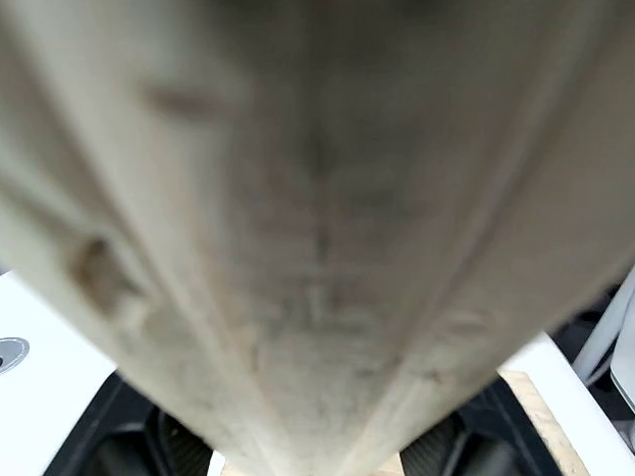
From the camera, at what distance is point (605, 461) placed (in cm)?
22.8

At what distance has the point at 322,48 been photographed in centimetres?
3.5

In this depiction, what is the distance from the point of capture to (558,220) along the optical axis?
43mm

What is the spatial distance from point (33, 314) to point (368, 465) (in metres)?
0.43

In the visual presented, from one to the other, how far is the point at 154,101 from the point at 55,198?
0.060 ft

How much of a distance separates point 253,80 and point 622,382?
1.147 feet

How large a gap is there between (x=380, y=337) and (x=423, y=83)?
3.7cm

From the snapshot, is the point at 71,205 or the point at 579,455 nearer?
the point at 71,205

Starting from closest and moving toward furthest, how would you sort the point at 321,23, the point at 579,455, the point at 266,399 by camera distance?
the point at 321,23, the point at 266,399, the point at 579,455

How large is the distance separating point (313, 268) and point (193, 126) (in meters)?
0.02

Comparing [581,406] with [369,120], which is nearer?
[369,120]

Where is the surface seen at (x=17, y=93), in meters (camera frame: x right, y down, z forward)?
(-0.045, -0.022, 0.047)

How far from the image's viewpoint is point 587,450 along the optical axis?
9.30 inches

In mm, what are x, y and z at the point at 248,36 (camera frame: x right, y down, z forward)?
(-7, -21, 34)

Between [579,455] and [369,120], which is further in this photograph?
[579,455]

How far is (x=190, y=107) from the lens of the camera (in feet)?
0.12

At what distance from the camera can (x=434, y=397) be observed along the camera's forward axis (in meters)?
0.06

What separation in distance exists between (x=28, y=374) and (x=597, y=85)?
402 millimetres

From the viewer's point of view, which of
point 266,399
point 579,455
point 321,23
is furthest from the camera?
point 579,455

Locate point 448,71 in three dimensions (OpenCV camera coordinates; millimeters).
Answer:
(15, -18, 36)

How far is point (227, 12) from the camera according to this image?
0.109 feet

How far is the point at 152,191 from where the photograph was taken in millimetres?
41

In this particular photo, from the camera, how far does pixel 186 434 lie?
0.06m
